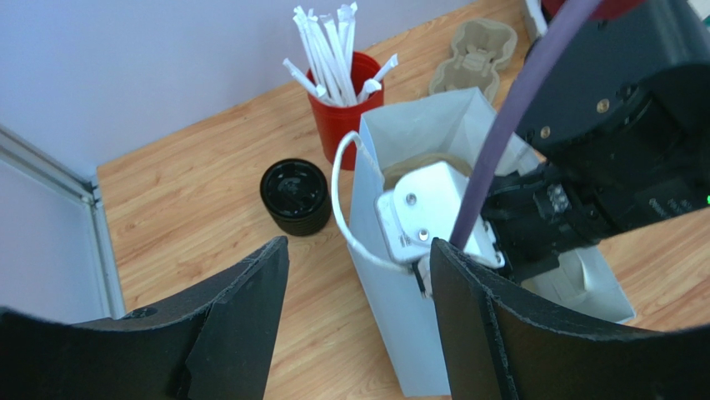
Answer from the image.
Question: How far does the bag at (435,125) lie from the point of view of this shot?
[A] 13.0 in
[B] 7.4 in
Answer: A

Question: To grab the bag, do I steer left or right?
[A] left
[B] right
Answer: B

